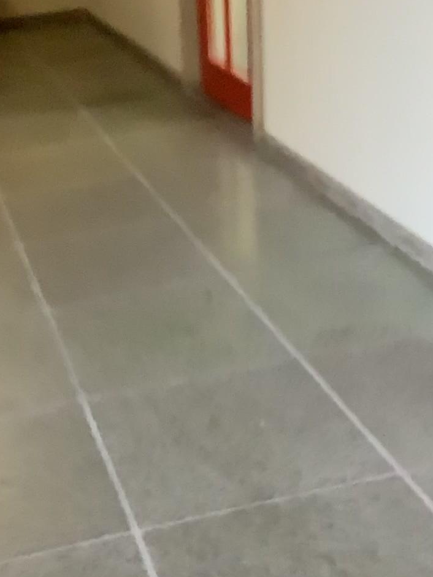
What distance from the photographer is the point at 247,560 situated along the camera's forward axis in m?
2.24

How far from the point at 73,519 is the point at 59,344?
38.1 inches

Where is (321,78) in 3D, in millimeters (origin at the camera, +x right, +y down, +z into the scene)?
(448, -905, 4363)

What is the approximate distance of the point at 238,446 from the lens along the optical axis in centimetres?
268

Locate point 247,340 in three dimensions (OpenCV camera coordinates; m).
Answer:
(0.10, 0.17, 3.25)

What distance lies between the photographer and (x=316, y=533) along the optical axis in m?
2.33

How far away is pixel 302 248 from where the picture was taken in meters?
3.93

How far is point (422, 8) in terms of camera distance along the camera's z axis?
3.43 metres

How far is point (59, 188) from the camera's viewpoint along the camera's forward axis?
4.76m

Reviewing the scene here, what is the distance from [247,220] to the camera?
4.23 meters

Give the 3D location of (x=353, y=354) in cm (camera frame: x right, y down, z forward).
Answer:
(43, 20, 312)

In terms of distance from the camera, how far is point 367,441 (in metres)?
2.67

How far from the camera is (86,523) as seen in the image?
2.40 m
